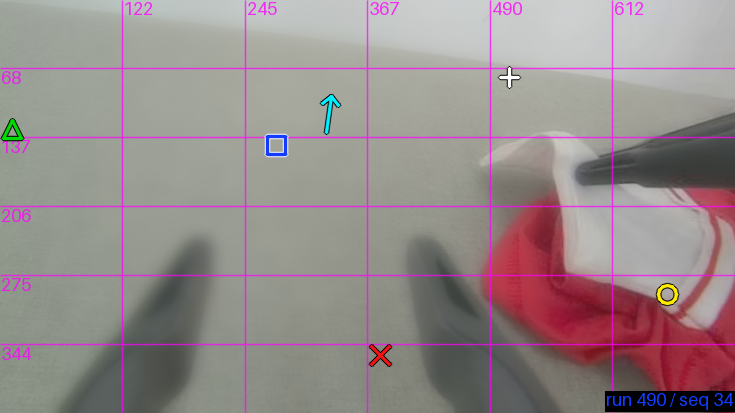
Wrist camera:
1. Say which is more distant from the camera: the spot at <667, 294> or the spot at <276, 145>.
spot at <276, 145>
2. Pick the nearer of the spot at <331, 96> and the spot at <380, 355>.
spot at <380, 355>
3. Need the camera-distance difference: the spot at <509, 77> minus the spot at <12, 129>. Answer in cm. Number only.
21.2
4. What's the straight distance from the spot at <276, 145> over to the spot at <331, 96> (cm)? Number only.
7.3
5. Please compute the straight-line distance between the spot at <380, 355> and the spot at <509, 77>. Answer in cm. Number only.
32.5
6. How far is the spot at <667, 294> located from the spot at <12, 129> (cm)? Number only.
31.8
